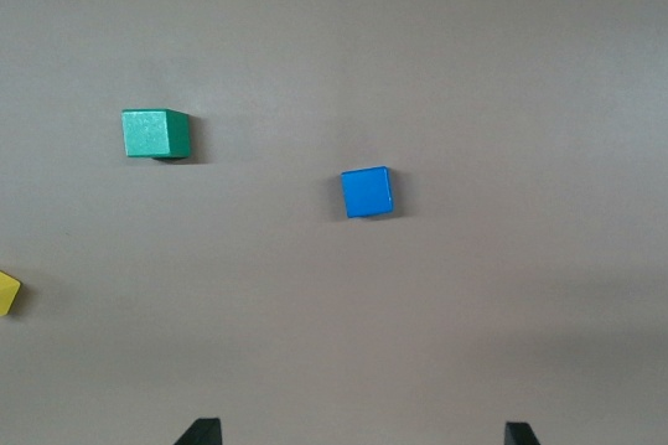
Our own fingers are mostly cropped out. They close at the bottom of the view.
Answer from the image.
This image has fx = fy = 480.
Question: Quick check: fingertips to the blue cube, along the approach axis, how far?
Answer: About 365 millimetres, forward only.

